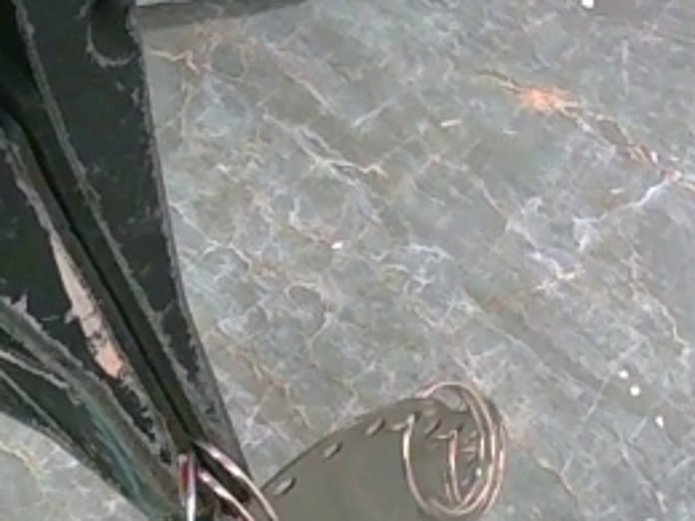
Looking through the camera, the point at (38, 273) is about 13.2 centimeters away.
For the point at (533, 41) versus the point at (4, 388), the deeper object is the point at (533, 41).
In this photo, of the point at (287, 100) and the point at (533, 420), the more distant one is the point at (287, 100).
The point at (255, 191) appears at a camera distance of 46.8 centimeters.
The photo places the point at (94, 239) at a depth of 13.9 centimeters.
Going straight from the point at (287, 100) to the point at (4, 388) covers 33.7 centimeters.
The point at (38, 273) lies at a distance from the point at (533, 41) of about 39.6 centimeters.
